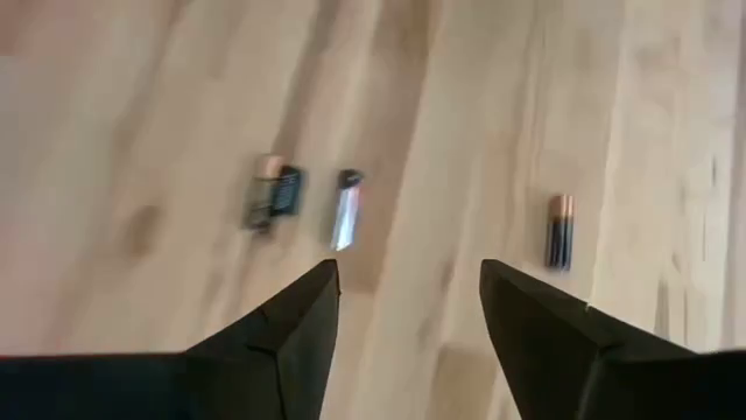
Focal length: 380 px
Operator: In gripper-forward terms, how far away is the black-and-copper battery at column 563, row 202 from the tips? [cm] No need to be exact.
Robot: 14 cm
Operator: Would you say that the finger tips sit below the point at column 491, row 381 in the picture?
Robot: no
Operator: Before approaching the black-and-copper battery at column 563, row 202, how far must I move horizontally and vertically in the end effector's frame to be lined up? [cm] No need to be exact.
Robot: 11 cm to the right, 3 cm down
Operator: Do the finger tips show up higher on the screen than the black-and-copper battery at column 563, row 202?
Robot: no
